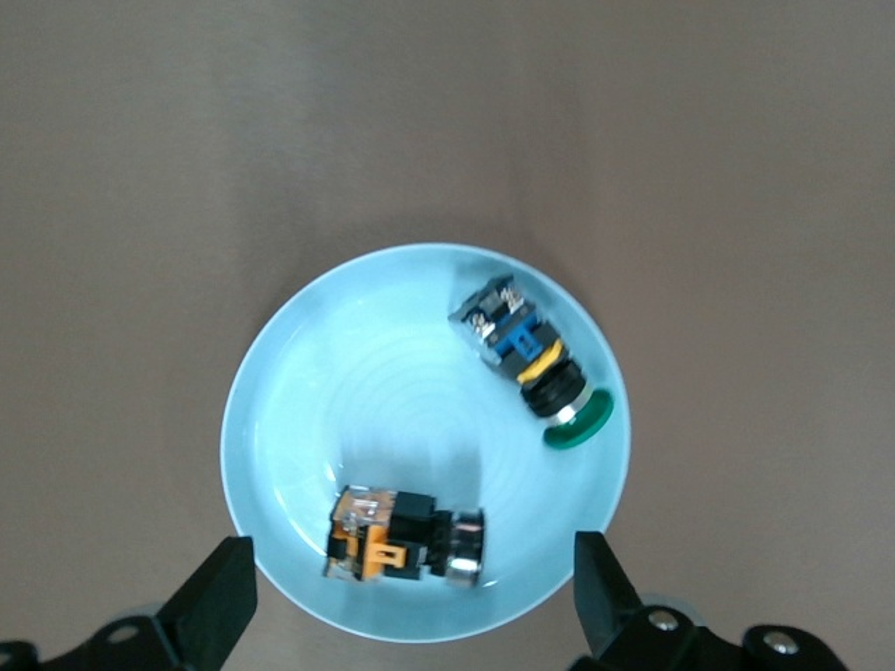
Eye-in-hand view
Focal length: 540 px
How much space is there between your fingertips and the light blue plate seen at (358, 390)? Give it in centimeters. 10.2
